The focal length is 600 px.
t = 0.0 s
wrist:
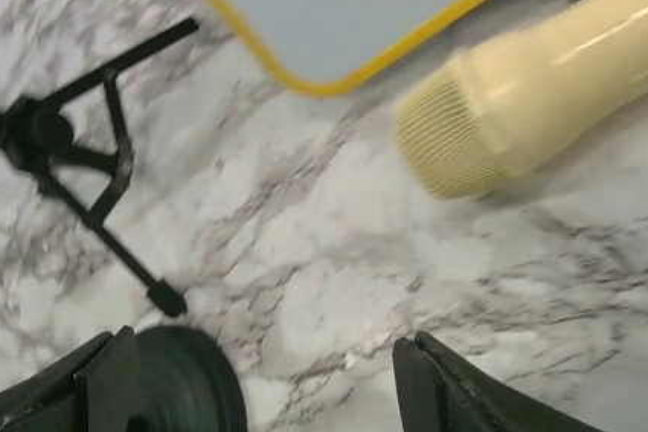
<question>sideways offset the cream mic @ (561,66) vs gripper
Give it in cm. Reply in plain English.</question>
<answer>Estimate: 8.5 cm right.</answer>
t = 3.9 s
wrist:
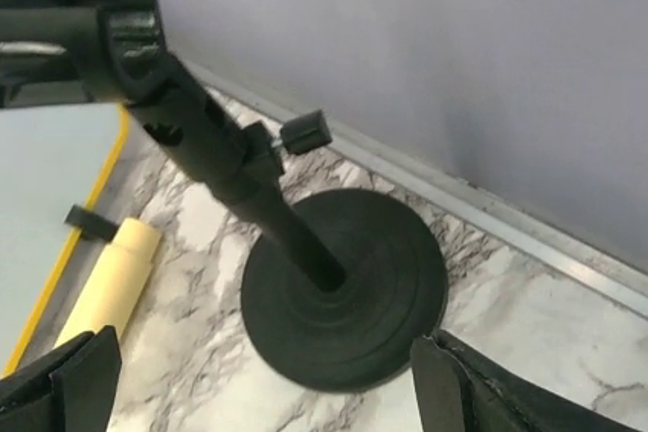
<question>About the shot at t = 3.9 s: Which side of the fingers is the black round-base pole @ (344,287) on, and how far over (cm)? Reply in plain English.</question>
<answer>Estimate: 3.3 cm right.</answer>
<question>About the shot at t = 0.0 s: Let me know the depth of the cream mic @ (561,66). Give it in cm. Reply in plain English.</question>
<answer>The camera is 17.3 cm from the cream mic @ (561,66).</answer>
